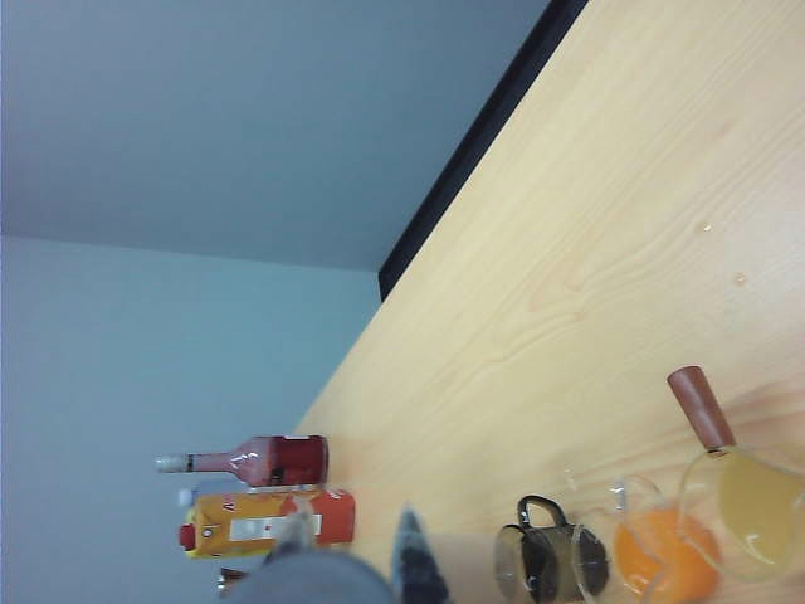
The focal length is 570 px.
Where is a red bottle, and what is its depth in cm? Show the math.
Pixel: (250, 459)
Edges: (156, 462), (327, 462)
Size in pixels = 327 - 156 = 171 px
Real size: about 28.5 cm
Depth = focal length * real size / size in pixels = 570 * 28.5 / 171 = 95.0 cm
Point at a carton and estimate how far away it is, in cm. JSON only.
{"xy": [272, 521], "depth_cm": 83.4}
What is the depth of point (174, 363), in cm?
224.4
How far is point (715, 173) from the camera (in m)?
0.348
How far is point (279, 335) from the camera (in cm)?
248.2
